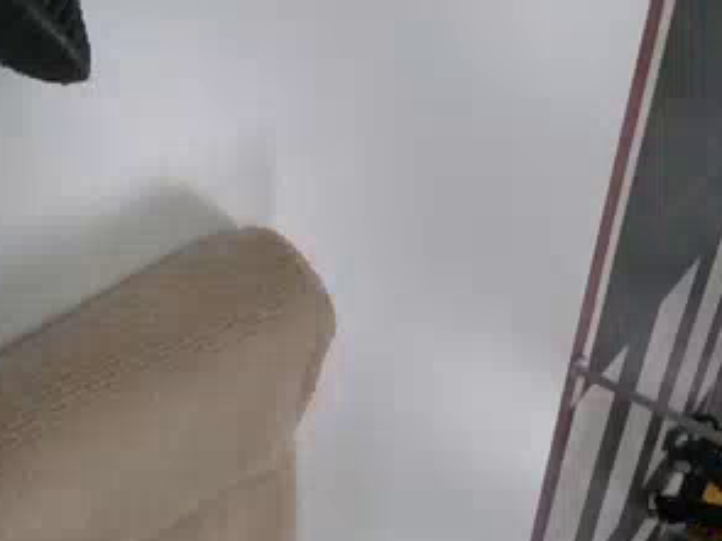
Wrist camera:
checking depth order, the spot at pixel (250, 177) or the spot at pixel (67, 138) nearer the camera?
[A] the spot at pixel (67, 138) [B] the spot at pixel (250, 177)
[A]
Determine whether the spot at pixel (135, 263) or the spot at pixel (647, 209) is closer to the camera.
[A] the spot at pixel (135, 263) [B] the spot at pixel (647, 209)
[A]
Give me the range from the camera to the spot at pixel (718, 341).
[A] 13.96 m [B] 3.01 m [C] 6.48 m
[C]
In this picture, how far from the camera is the spot at pixel (608, 427)?
[A] 4.91 m [B] 1.13 m [C] 2.35 m
[A]
